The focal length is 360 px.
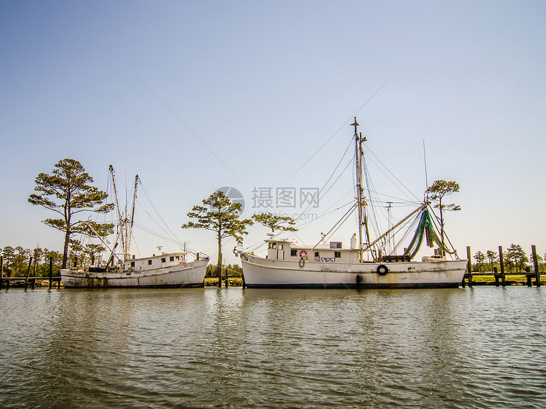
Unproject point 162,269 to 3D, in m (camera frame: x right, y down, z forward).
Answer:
(-13.28, 7.88, 42.83)

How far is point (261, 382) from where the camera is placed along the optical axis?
8443 mm

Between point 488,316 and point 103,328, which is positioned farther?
point 488,316

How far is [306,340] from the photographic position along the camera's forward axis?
41.8ft

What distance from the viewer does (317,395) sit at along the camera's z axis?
7.61m

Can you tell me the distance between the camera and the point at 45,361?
1021cm

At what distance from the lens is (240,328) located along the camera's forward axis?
1536 cm

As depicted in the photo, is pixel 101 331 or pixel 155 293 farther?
pixel 155 293

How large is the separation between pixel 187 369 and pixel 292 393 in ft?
10.3

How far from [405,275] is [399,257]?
88.7 inches

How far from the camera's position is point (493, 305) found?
2396cm

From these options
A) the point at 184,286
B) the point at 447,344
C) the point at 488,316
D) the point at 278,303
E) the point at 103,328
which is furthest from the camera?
the point at 184,286

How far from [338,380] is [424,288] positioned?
1464 inches

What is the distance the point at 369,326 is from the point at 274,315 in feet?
18.5

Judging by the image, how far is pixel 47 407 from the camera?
275 inches

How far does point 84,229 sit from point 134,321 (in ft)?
107

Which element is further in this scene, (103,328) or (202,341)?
(103,328)

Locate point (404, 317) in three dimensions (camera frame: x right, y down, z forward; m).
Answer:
(6.55, 5.66, 18.02)

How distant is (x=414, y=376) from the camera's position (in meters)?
8.94

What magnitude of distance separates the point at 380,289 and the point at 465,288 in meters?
12.0

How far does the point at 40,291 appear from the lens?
40.7 m

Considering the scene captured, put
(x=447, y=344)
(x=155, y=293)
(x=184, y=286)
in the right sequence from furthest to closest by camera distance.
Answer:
(x=184, y=286), (x=155, y=293), (x=447, y=344)

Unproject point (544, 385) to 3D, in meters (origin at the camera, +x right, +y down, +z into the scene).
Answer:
(6.22, 4.17, 8.37)
